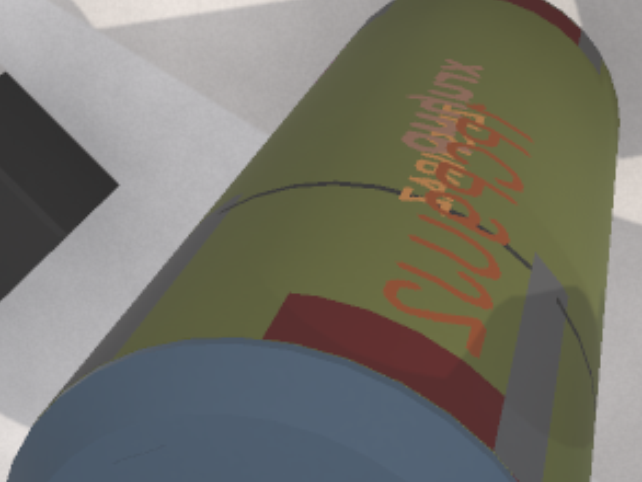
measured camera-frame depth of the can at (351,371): 0.097 m
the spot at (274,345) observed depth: 0.098 m
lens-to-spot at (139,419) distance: 0.099 m
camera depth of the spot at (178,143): 0.241 m
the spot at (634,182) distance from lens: 0.220 m
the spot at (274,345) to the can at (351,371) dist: 0.007 m
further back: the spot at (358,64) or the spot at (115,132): the spot at (115,132)
